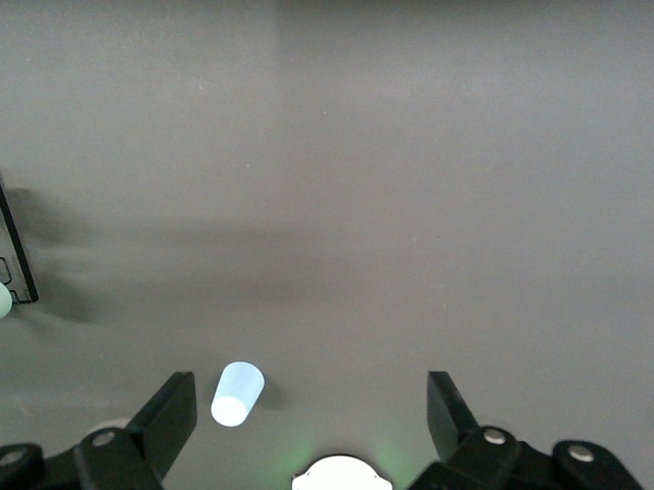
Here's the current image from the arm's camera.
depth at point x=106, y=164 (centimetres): 59.3
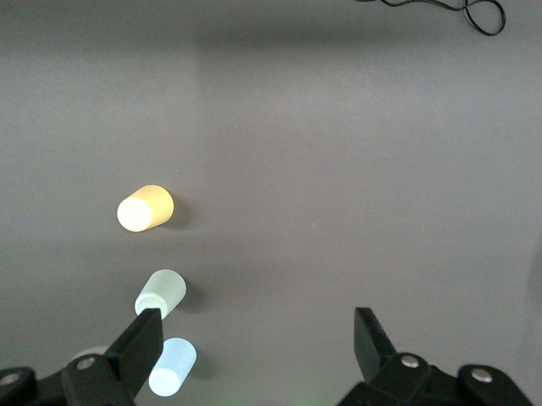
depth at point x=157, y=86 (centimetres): 56.8
